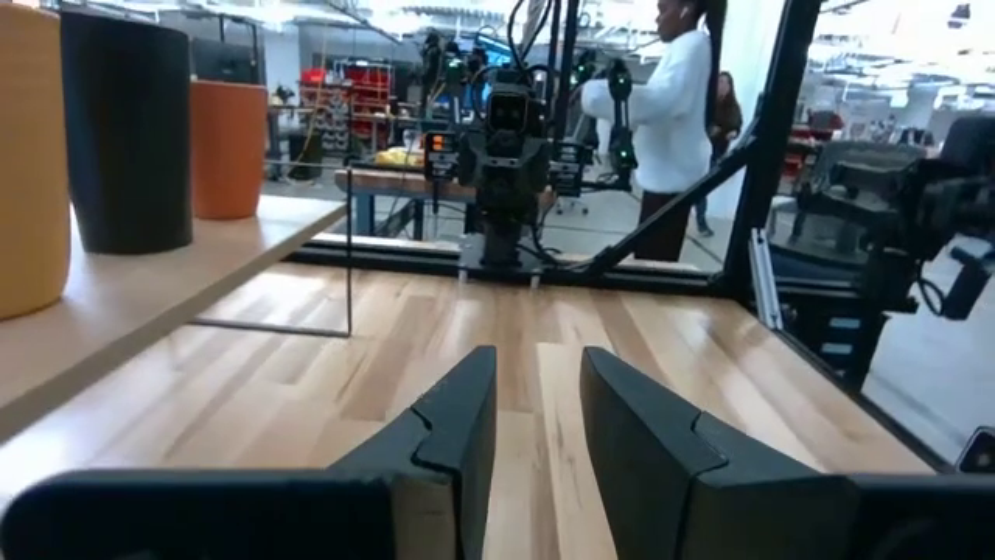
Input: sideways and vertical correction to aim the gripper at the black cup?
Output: Left 21.2 cm, up 7.9 cm
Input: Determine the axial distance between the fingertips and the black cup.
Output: Approximately 19.7 cm
